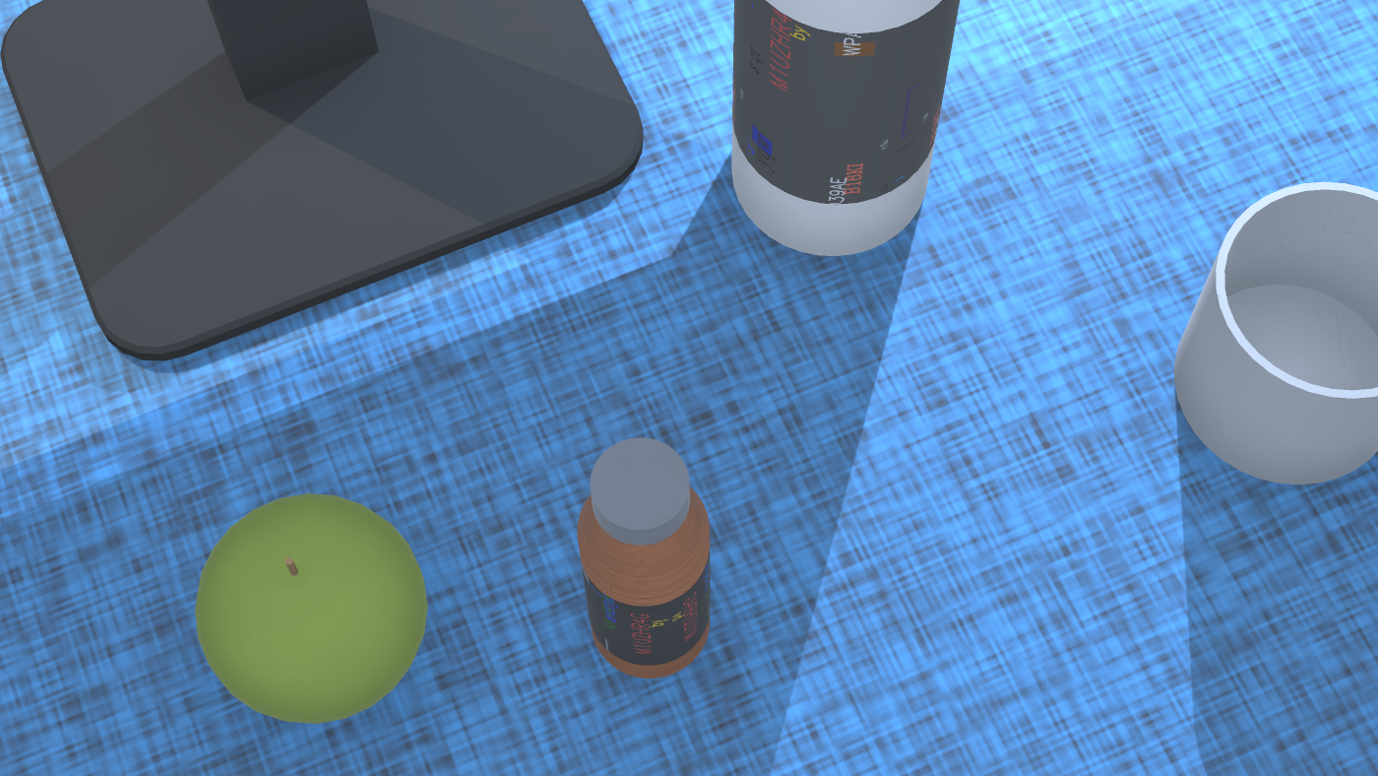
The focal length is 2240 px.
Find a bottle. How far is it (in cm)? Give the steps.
Pixel: (645, 559)
Endpoints: (580, 557), (709, 557)
Size in the image = 709 - 580 = 129 px
Real size: about 4.0 cm
Distance from the camera = focal length * real size / size in the image = 2240 * 4.0 / 129 = 69.5 cm
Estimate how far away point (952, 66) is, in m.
0.884
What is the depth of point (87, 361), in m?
0.834
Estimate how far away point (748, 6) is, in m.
0.735
